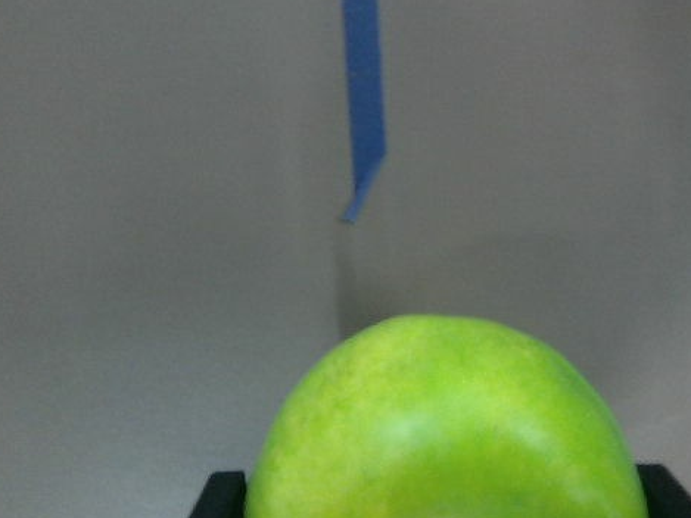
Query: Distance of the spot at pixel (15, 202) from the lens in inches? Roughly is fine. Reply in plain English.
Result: The spot at pixel (15, 202) appears at a camera distance of 8 inches.
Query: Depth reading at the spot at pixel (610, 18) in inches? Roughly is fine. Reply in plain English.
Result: From the lens, the spot at pixel (610, 18) is about 8 inches away.
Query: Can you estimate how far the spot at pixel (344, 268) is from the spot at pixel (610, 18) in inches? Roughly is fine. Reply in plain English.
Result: Measured point to point, the spot at pixel (610, 18) and the spot at pixel (344, 268) are 4 inches apart.
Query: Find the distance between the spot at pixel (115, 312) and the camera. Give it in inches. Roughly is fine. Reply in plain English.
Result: Relative to the camera, the spot at pixel (115, 312) sits at a depth of 8 inches.
